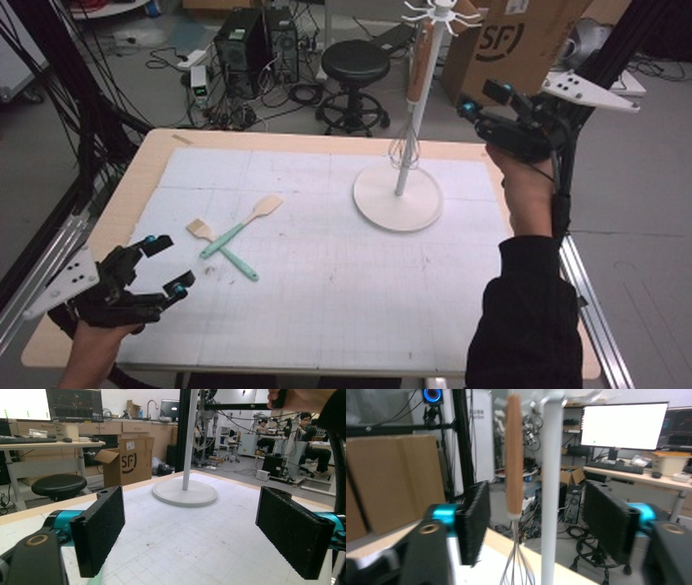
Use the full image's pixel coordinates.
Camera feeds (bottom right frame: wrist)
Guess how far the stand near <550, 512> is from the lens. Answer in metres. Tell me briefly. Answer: Close to 0.2 meters.
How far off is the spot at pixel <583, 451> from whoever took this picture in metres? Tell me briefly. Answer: Somewhere near 2.9 meters.
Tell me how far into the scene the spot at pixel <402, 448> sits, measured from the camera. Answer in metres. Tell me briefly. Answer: It's about 1.7 meters away.
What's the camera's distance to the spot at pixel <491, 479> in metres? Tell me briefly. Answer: Its depth is about 2.8 meters.
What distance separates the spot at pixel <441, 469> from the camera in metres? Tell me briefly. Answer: Around 2.1 meters.
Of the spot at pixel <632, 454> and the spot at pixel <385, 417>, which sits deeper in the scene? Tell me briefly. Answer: The spot at pixel <385, 417> is farther.
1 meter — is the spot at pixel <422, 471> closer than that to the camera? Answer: No
